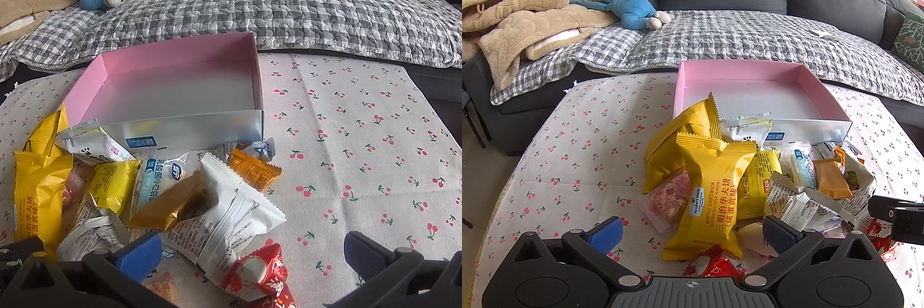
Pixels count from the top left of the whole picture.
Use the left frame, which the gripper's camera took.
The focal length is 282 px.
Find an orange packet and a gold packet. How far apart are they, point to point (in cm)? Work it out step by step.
Orange packet: pixel (251, 169), depth: about 24.9 cm
Gold packet: pixel (168, 205), depth: about 19.6 cm
Offset across the image: about 6.5 cm
Depth offset = 24.9 - 19.6 = 5.3 cm
Straight-line distance = sqrt(offset across the image^2 + depth offset^2) = sqrt(6.5^2 + 5.3^2) = 8.4 cm
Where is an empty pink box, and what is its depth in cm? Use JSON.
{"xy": [89, 79], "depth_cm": 35.0}
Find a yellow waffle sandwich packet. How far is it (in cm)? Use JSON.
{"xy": [38, 192], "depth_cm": 17.9}
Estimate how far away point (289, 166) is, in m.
0.27
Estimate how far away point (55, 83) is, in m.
0.41
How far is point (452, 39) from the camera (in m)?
0.41
